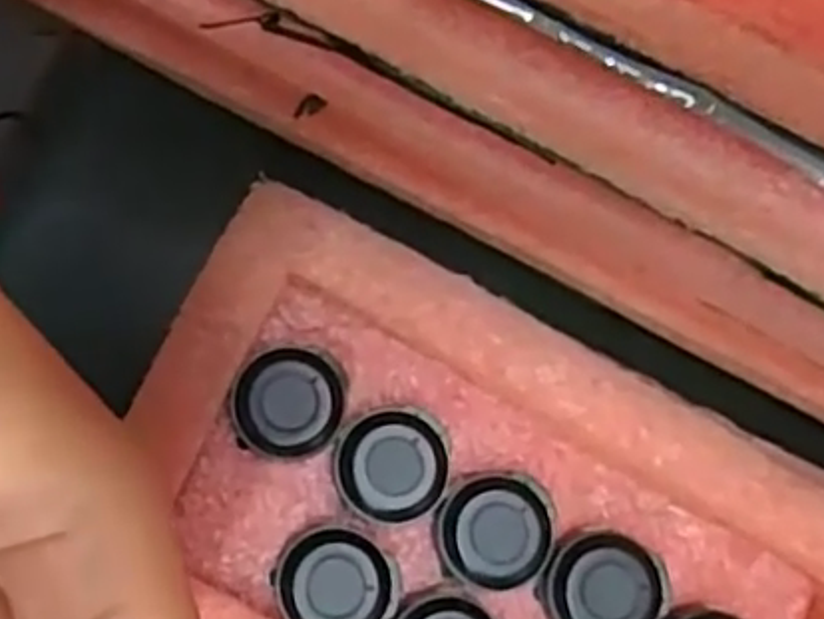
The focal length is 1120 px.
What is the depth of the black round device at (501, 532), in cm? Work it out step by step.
Edges: (435, 532), (554, 532)
Physical size ≈ 3.1 cm
Apparent size = 554 - 435 = 119 px
Distance = focal length · physical size / apparent size = 1120 · 3.1 / 119 = 29.2 cm
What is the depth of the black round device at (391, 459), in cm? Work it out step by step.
Edges: (391, 408), (391, 524)
Physical size ≈ 3.0 cm
Apparent size = 524 - 408 = 116 px
Distance = focal length · physical size / apparent size = 1120 · 3.0 / 116 = 29.0 cm
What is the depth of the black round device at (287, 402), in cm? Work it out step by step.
Edges: (228, 402), (346, 402)
Physical size ≈ 3.1 cm
Apparent size = 346 - 228 = 118 px
Distance = focal length · physical size / apparent size = 1120 · 3.1 / 118 = 29.4 cm
